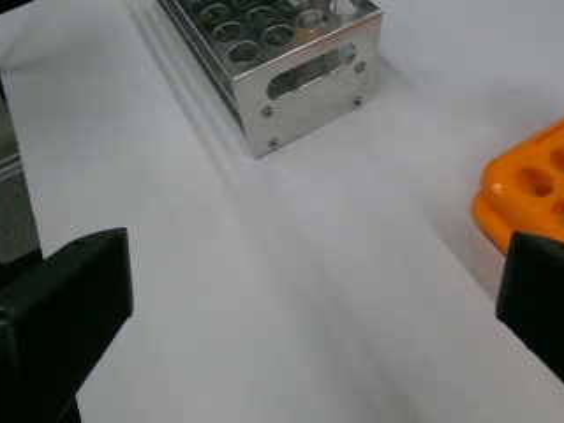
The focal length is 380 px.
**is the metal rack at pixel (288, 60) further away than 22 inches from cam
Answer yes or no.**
no

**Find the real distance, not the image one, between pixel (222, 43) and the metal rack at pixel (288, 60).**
1.7 inches

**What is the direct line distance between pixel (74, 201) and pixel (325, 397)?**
8.8 inches

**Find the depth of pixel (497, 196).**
7.6 inches

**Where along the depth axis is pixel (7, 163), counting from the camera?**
46.7 inches

